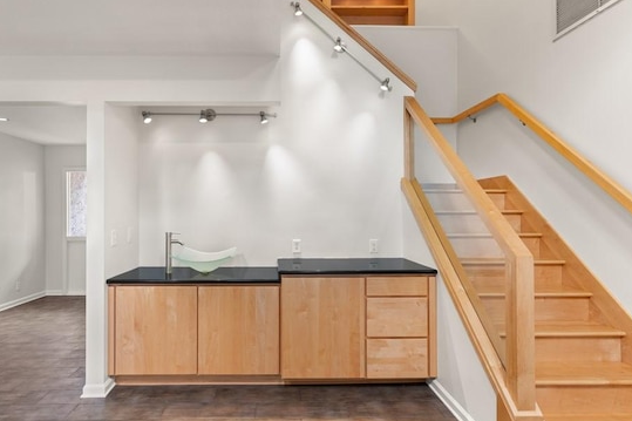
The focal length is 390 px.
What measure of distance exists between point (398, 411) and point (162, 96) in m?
2.98

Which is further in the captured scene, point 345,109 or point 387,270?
point 345,109

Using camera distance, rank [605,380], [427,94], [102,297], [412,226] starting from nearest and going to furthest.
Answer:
[605,380]
[102,297]
[412,226]
[427,94]

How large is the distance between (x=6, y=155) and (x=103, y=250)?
3.95 m

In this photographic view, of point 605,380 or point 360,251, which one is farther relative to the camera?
point 360,251

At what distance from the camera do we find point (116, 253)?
10.5ft

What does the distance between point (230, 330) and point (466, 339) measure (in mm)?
1748

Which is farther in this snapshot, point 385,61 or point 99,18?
point 385,61

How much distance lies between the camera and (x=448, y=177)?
332cm

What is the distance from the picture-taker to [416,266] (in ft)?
10.9

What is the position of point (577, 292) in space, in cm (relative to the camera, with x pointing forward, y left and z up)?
(278, -179, -56)

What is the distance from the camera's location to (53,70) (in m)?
2.93

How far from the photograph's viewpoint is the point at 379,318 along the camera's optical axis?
3147 mm

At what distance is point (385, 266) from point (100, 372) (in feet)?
8.04

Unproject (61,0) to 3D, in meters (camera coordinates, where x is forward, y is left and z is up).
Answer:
(2.14, 1.46, 1.21)

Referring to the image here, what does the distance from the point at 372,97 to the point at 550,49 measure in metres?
1.47

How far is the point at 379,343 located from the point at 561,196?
1.79 meters

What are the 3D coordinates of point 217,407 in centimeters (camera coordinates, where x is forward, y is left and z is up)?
(281, 73, -144)

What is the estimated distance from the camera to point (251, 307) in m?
3.12

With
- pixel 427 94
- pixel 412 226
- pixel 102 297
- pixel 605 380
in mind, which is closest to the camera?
pixel 605 380

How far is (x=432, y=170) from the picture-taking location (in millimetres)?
3478

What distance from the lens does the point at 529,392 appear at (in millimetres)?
1970

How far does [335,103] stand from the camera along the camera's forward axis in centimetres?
383
